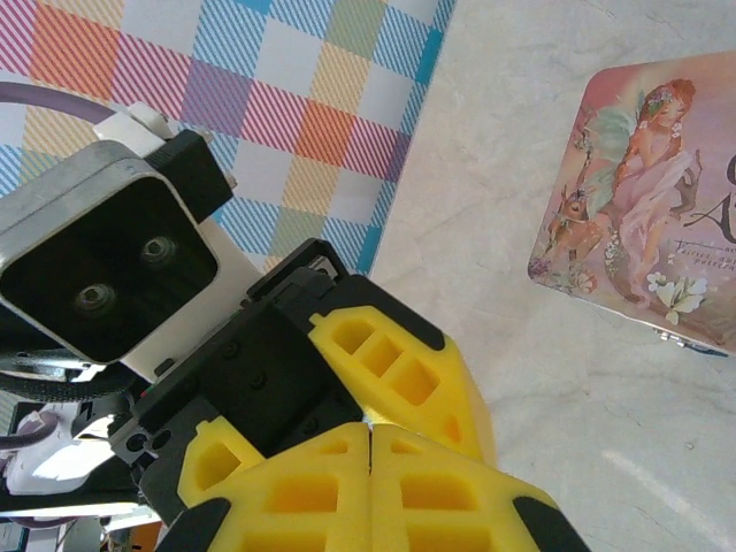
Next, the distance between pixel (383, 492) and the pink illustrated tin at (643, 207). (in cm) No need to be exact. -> 33 centimeters.
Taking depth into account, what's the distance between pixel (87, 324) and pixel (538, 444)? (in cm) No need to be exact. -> 46 centimeters.
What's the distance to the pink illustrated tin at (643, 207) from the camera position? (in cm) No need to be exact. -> 31 centimeters.
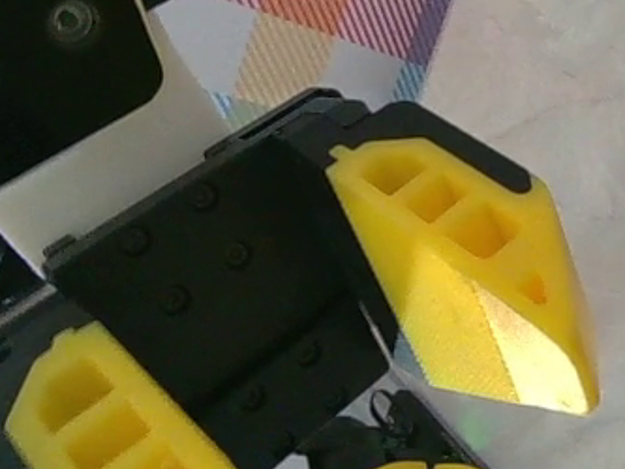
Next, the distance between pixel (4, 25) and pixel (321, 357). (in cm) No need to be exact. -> 9 centimeters.
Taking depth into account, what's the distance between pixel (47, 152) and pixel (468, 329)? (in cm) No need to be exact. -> 8 centimeters.
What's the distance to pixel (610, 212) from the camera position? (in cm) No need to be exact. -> 50 centimeters.
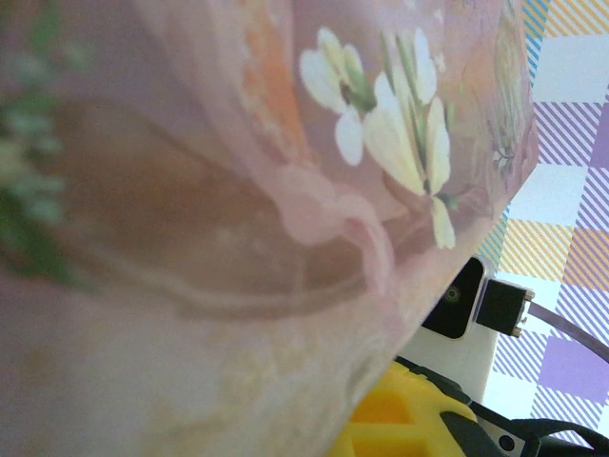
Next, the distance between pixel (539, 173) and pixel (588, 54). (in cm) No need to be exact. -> 17 centimeters.
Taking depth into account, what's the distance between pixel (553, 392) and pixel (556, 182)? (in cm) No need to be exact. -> 33 centimeters.
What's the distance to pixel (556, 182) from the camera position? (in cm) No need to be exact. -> 55 centimeters.
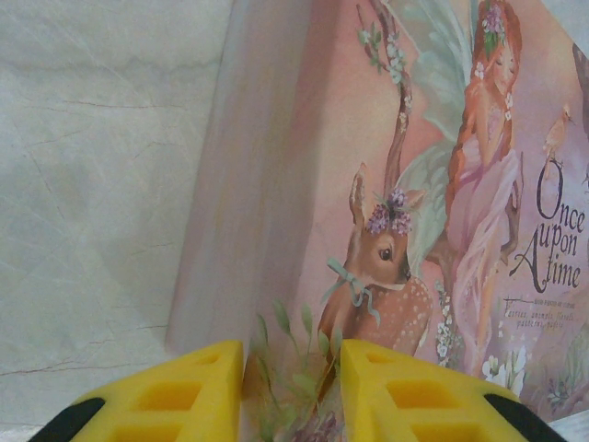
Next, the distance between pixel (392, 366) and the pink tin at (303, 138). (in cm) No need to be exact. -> 5 centimeters.
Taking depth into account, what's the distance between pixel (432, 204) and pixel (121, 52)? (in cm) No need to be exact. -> 13 centimeters.
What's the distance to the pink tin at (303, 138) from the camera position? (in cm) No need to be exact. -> 9 centimeters.
